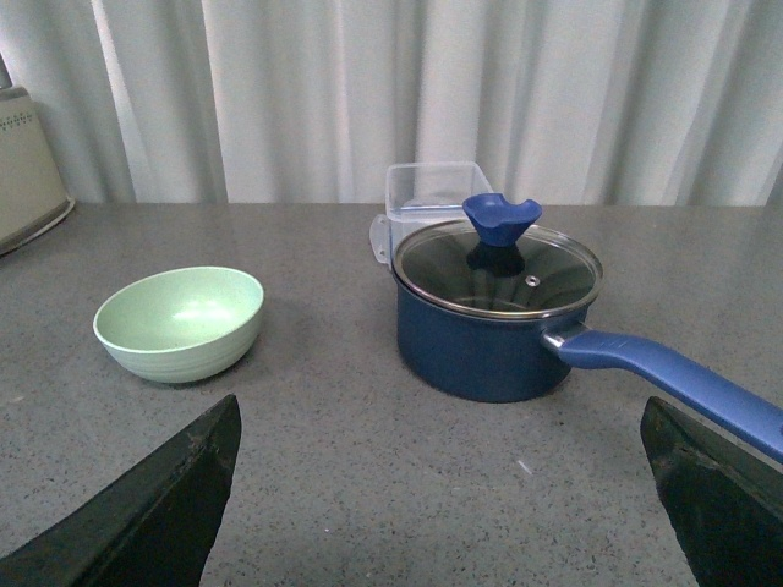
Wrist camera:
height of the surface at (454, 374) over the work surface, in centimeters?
It's 2.5 centimeters up.
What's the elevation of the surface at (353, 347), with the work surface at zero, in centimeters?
Its height is 0.0 centimeters.
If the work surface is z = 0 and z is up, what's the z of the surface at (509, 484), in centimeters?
Its height is 0.0 centimeters.
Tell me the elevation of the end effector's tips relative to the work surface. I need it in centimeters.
The tips are 19.5 centimeters up.
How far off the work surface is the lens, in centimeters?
The camera is at 26.6 centimeters.
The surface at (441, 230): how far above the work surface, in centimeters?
Its height is 9.2 centimeters.
